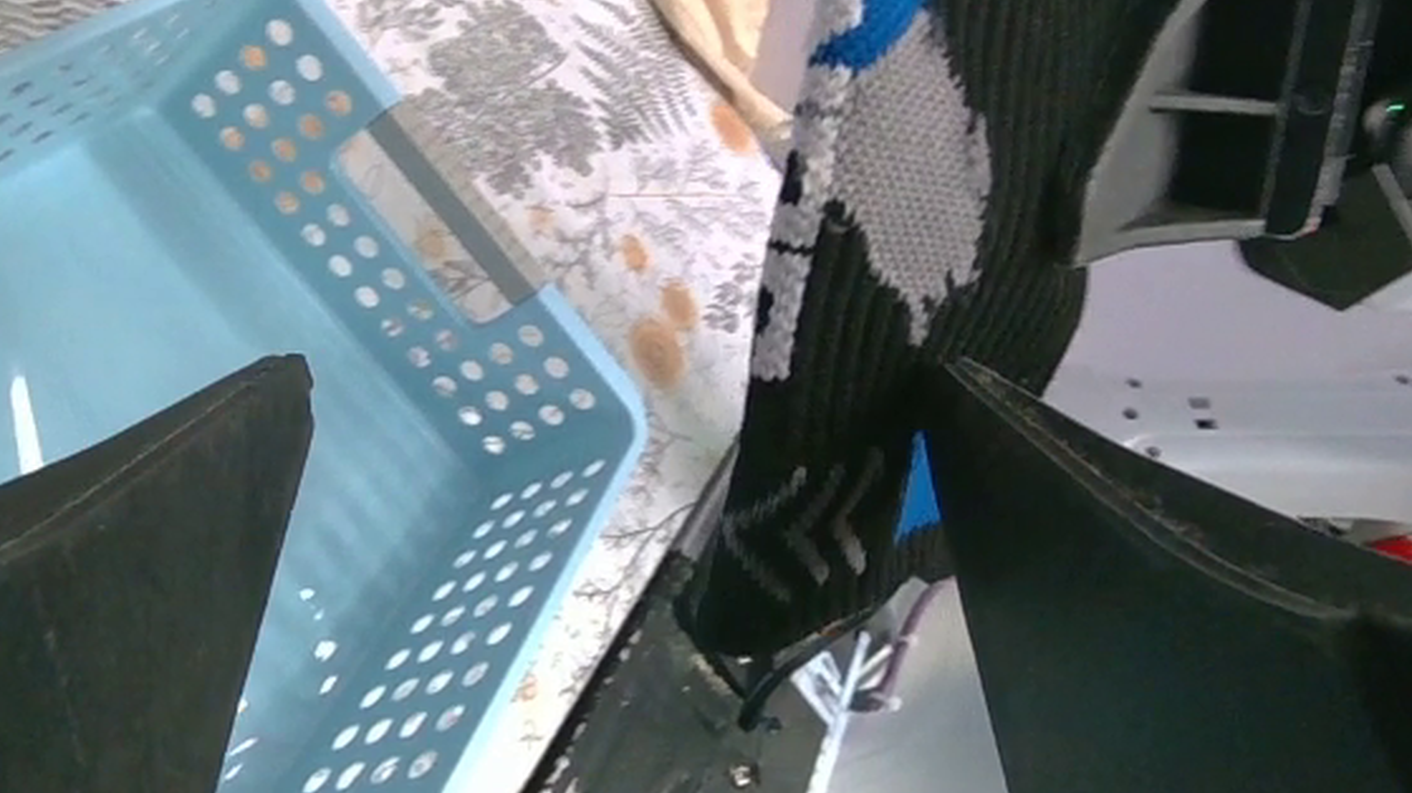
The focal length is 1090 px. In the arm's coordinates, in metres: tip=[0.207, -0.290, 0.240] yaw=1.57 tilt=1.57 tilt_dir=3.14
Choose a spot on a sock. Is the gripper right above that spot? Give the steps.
Sock: at (973, 77)
Going straight down, the gripper lands at: (618, 375)
Error right in the picture ≈ 0.008 m
Error up in the picture ≈ 0.023 m
Picture right, in the arm's axes = (cos(yaw), sin(yaw)) = (cos(1.57), sin(1.57)) = (0.001, 1.000)
Picture up, in the arm's axes = (-sin(yaw), cos(yaw)) = (-1.000, 0.001)
Move = error right · picture right + error up · picture up = 0.008 · (0.001, 1.000) + 0.023 · (-1.000, 0.001) = (-0.023, 0.008) m
New position = tip + move = (0.207, -0.290) + (-0.023, 0.008) = (0.184, -0.282) m
Distance to move = √((-0.023)² + 0.008²) = 0.024 m
Lined up (within 0.02 m)? 0.024 ≥ 0.02, so no
